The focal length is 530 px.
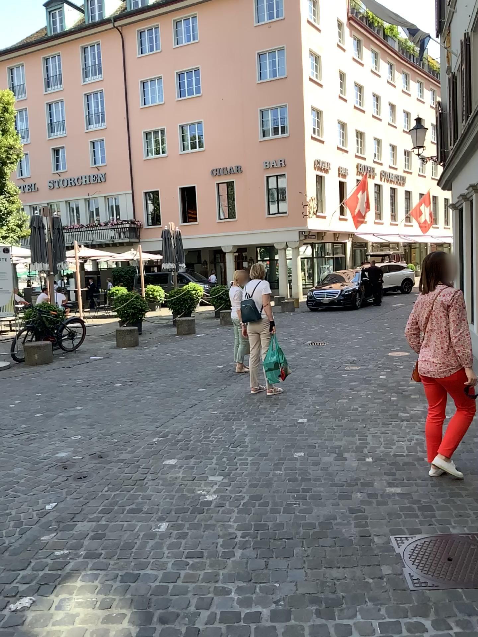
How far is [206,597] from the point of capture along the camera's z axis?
2.58 m

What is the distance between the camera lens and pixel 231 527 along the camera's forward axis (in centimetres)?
324

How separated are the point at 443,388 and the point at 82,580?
259 centimetres

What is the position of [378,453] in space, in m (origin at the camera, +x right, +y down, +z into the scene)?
(1.13, 1.11, 4.34)

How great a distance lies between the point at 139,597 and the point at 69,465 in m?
2.09

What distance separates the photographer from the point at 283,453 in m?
4.50

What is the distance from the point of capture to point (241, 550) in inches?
117

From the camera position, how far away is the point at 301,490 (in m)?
3.72

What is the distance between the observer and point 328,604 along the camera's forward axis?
2.45m

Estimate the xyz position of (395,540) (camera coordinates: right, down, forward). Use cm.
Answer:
(87, 124, 296)

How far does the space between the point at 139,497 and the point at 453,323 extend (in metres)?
2.48

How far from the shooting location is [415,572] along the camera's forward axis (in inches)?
104

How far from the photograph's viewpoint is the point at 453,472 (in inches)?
146

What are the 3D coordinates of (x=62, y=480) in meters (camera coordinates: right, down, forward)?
(-1.39, 1.28, 4.16)

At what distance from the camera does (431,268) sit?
3609 millimetres
